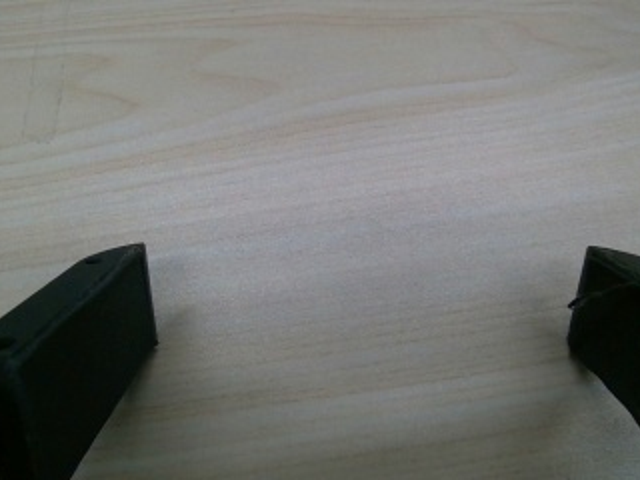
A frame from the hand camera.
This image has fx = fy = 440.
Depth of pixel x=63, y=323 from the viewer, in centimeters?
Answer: About 6.1 cm
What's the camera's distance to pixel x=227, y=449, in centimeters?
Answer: About 9.1 cm
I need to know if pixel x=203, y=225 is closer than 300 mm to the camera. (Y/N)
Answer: Y
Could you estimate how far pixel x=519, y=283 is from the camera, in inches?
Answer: About 4.2 in
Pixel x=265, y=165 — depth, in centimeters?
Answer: About 12.2 cm
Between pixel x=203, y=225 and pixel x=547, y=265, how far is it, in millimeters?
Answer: About 88 mm
